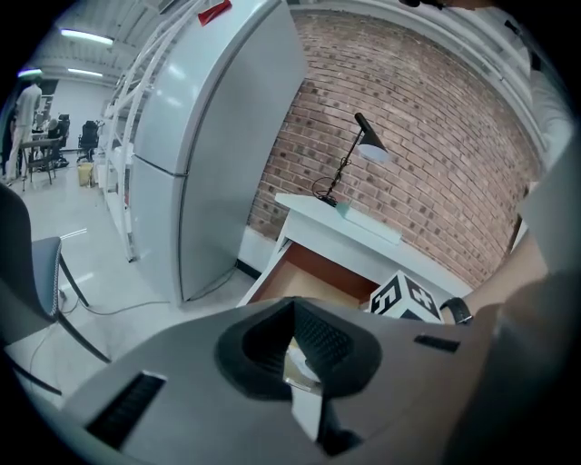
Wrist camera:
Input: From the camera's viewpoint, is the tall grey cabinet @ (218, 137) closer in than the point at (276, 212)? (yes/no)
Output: Yes
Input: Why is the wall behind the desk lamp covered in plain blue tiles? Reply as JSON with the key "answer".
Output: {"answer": "It isn't covered in blue tiles; the wall behind the lamp is reddish-brown brick."}
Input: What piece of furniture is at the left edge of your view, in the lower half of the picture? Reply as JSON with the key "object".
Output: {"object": "chair"}
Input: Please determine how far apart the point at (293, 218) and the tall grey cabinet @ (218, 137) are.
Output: 0.401 metres
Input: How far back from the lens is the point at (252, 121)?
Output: 0.479 metres
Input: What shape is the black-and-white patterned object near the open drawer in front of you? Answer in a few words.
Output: A cube or box
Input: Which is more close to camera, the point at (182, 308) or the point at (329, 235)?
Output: The point at (329, 235)
